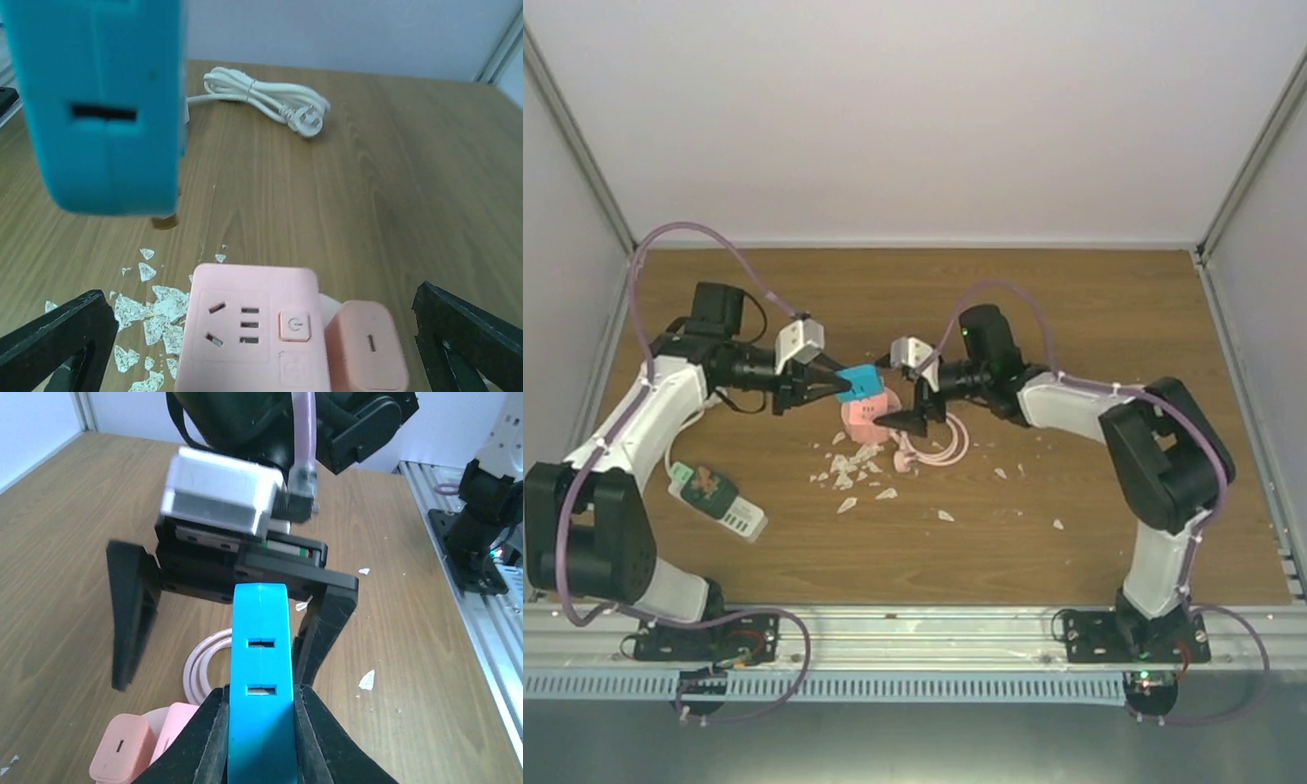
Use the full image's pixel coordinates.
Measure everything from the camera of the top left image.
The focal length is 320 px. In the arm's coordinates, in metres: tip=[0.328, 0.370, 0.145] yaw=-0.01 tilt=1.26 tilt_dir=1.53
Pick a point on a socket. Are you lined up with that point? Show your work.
Socket: pixel (252, 326)
Spot straight below the gripper: (252, 358)
Error right in the image: about -0.001 m
Error up in the image: about 0.012 m
Image right, in the arm's axes = (cos(yaw), sin(yaw)) = (cos(-0.01), sin(-0.01)) = (1.000, -0.010)
Image up, in the arm's axes = (-sin(yaw), cos(yaw)) = (0.010, 1.000)
Move = error right * image right + error up * image up = -0.001 * (1.000, -0.010) + 0.012 * (0.010, 1.000) = (-0.001, 0.012) m
Target = tip + move = (0.328, 0.370) + (-0.001, 0.012) = (0.327, 0.382) m
Length of the move = sqrt((-0.001)^2 + 0.012^2) = 0.012 m
Lined up (within 0.02 m)? 0.012 < 0.02, so yes
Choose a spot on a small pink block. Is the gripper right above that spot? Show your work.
Small pink block: pixel (368, 347)
Spot straight below the gripper: (252, 358)
Error right in the image: about 0.055 m
Error up in the image: about 0.012 m
Image right, in the arm's axes = (cos(yaw), sin(yaw)) = (cos(-0.01), sin(-0.01)) = (1.000, -0.010)
Image up, in the arm's axes = (-sin(yaw), cos(yaw)) = (0.010, 1.000)
Move = error right * image right + error up * image up = 0.055 * (1.000, -0.010) + 0.012 * (0.010, 1.000) = (0.055, 0.011) m
Target = tip + move = (0.328, 0.370) + (0.055, 0.011) = (0.383, 0.381) m
Length of the move = sqrt(0.055^2 + 0.011^2) = 0.056 m
Lined up (within 0.02 m)? 0.056 >= 0.02, so no
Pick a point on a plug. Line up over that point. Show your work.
Plug: pixel (306, 122)
Spot straight below the gripper: (252, 358)
Error right in the image: about 0.059 m
Error up in the image: about 0.274 m
Image right, in the arm's axes = (cos(yaw), sin(yaw)) = (cos(-0.01), sin(-0.01)) = (1.000, -0.010)
Image up, in the arm's axes = (-sin(yaw), cos(yaw)) = (0.010, 1.000)
Move = error right * image right + error up * image up = 0.059 * (1.000, -0.010) + 0.274 * (0.010, 1.000) = (0.062, 0.273) m
Target = tip + move = (0.328, 0.370) + (0.062, 0.273) = (0.390, 0.643) m
Length of the move = sqrt(0.062^2 + 0.273^2) = 0.280 m
Lined up to begin with (within 0.02 m)? 0.280 >= 0.02, so no
